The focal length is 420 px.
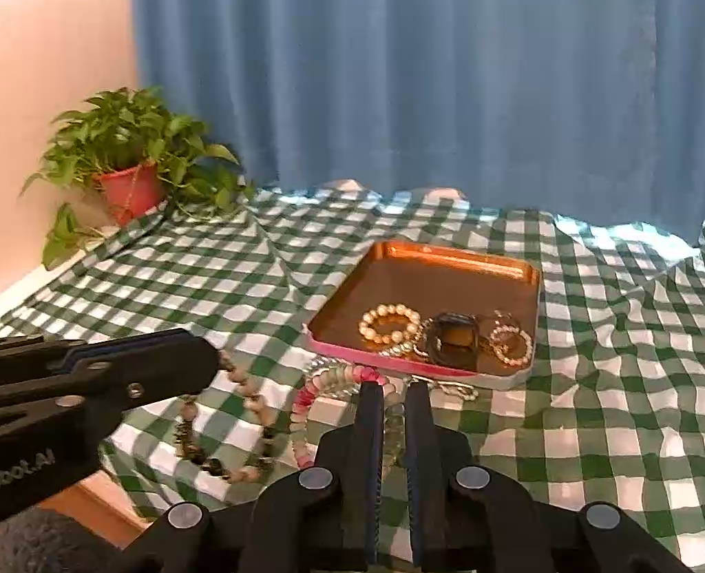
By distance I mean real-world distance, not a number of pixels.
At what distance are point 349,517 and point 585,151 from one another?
27.73 inches

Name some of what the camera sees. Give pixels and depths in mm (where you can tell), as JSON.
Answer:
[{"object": "pink-and-green bead necklace", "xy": [303, 403]}, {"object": "copper tray", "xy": [452, 258], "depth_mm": 608}, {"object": "brown-and-dark bead necklace", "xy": [232, 450]}]

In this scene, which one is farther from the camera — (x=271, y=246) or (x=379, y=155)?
(x=379, y=155)

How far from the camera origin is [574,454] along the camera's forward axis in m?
0.30

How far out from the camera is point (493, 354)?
1.416 ft

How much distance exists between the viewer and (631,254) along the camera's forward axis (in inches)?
23.58

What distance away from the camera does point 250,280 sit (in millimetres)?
605

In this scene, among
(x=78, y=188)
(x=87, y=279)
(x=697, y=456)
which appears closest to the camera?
(x=697, y=456)

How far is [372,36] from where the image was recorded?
660 millimetres

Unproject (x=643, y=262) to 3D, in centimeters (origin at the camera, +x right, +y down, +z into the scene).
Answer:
(47.3, -4.0, 57.4)

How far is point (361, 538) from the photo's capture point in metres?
0.07

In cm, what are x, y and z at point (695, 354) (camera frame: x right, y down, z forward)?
(40.4, 8.2, 37.6)

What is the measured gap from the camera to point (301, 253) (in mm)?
657

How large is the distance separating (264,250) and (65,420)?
0.62 metres

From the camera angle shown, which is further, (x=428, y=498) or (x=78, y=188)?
(x=78, y=188)

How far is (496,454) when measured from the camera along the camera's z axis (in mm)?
322

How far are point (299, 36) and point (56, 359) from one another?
0.76 meters

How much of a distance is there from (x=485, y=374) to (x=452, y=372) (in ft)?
0.13
